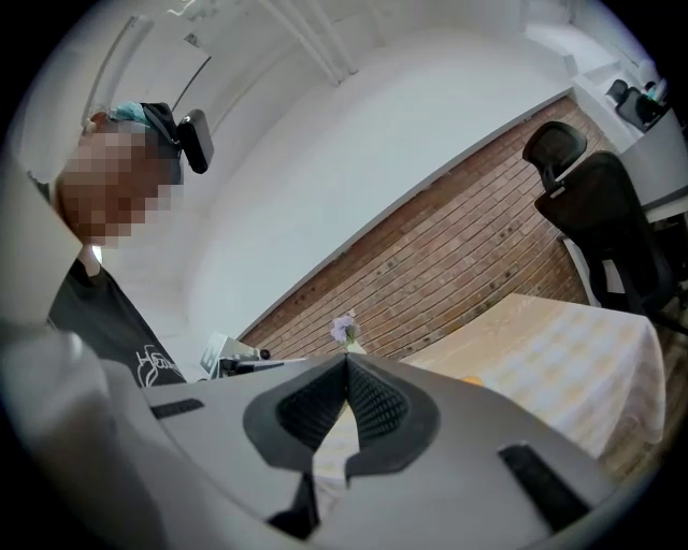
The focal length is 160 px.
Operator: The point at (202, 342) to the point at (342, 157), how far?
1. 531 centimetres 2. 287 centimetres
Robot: 2.
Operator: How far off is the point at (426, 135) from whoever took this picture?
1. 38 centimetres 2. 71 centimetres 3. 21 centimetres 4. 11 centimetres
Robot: 2.
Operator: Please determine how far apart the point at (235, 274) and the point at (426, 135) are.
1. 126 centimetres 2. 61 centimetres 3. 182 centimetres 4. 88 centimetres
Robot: 3.
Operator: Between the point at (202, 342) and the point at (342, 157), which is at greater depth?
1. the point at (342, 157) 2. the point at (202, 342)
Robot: 2.
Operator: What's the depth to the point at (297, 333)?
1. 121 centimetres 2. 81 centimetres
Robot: 1.
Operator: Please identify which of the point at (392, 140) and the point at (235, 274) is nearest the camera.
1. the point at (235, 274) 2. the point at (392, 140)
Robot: 2.
